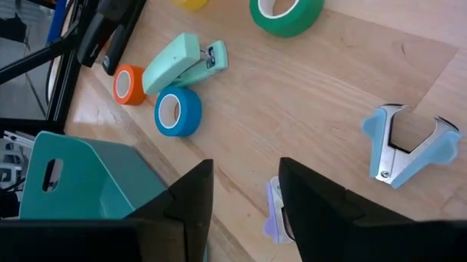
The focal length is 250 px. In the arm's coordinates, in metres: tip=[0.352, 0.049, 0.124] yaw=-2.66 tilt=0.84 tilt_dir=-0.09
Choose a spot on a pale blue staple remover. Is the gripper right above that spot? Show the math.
Pale blue staple remover: at (391, 162)
Spot straight below the gripper: (341, 155)
Offset right in the picture ~ 0.036 m
Offset up in the picture ~ -0.002 m
Picture right, in the arm's axes = (cos(yaw), sin(yaw)) = (cos(-2.66), sin(-2.66)) = (-0.886, -0.463)
Picture up, in the arm's axes = (-sin(yaw), cos(yaw)) = (0.463, -0.886)
Move = offset right * picture right + offset up * picture up = 0.036 * (-0.886, -0.463) + (-0.002) * (0.463, -0.886) = (-0.033, -0.015) m
Target = tip + move = (0.352, 0.049) + (-0.033, -0.015) = (0.319, 0.034) m
Length of the move = sqrt((-0.033)**2 + (-0.015)**2) = 0.036 m
Lined up (within 0.02 m)? 0.036 >= 0.02, so no
